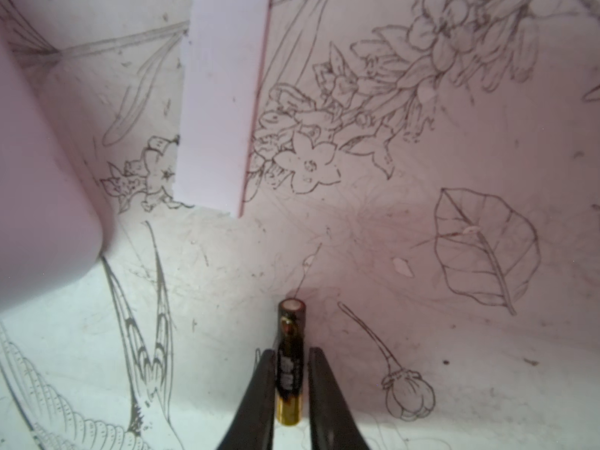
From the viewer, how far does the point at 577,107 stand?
83mm

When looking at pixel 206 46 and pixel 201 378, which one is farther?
pixel 201 378

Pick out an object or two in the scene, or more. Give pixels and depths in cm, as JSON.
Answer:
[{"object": "flat white cover strip", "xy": [220, 105], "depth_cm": 8.5}]

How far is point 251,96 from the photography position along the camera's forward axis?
8.4cm

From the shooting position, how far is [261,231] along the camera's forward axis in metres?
0.093

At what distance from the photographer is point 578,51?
8.1 centimetres

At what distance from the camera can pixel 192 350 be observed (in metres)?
0.102

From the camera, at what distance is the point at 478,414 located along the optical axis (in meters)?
0.102

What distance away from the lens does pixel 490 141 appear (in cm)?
8.6

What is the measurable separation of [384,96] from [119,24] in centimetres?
9.3

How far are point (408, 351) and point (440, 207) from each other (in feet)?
0.171

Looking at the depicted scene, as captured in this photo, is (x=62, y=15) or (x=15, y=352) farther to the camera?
(x=15, y=352)

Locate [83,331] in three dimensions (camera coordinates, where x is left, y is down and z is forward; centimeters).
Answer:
(8.9, 4.1, 10.2)

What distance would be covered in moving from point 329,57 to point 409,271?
0.244 ft

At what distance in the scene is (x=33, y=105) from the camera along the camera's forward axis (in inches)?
3.31

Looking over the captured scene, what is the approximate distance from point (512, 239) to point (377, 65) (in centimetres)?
7.3

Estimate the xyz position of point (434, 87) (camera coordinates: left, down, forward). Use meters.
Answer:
(-0.044, -0.042, 0.083)
